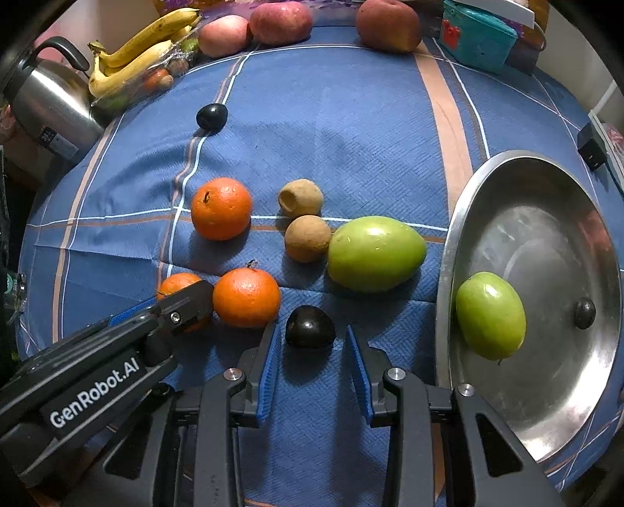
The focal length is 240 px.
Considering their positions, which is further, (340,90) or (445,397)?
(340,90)

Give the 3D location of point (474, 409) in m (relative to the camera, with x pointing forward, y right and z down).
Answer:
(0.053, 0.052, 0.045)

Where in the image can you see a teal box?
(477, 39)

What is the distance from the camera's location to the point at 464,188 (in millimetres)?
106

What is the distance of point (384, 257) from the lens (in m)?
0.11

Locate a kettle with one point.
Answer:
[51,101]

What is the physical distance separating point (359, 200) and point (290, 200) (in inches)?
1.72

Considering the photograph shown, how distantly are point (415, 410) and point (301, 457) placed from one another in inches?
4.29

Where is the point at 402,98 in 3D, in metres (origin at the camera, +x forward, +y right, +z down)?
(0.153, 0.077, -0.142)

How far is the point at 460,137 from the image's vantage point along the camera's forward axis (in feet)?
0.46

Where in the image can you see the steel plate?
(546,409)

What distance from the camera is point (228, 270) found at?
147 millimetres

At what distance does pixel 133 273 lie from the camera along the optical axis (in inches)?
6.27

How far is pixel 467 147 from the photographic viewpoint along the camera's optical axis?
0.14m

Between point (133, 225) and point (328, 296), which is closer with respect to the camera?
point (328, 296)

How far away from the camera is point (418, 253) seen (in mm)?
111

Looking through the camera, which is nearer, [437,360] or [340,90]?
[437,360]

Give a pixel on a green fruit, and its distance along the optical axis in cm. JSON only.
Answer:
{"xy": [375, 254], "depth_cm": 10.7}

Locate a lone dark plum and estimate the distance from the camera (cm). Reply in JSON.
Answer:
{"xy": [211, 116], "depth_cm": 16.3}

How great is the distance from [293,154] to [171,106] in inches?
7.50

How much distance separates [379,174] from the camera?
0.14 meters

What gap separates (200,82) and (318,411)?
345 mm
